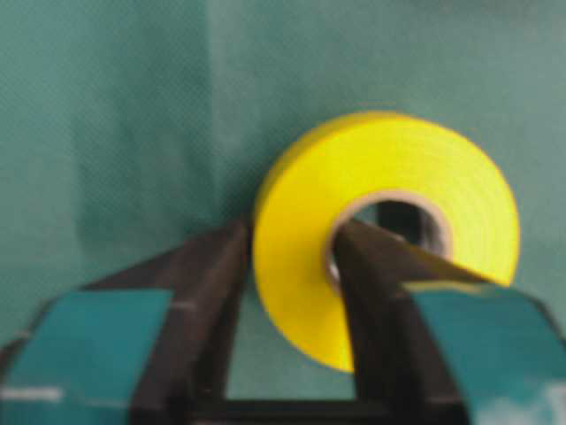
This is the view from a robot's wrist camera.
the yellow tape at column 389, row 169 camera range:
143 mm.
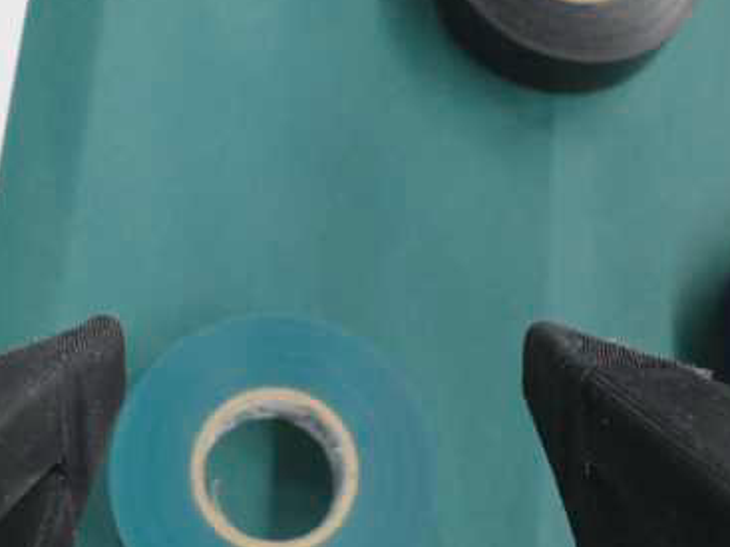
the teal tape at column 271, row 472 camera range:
293 mm.
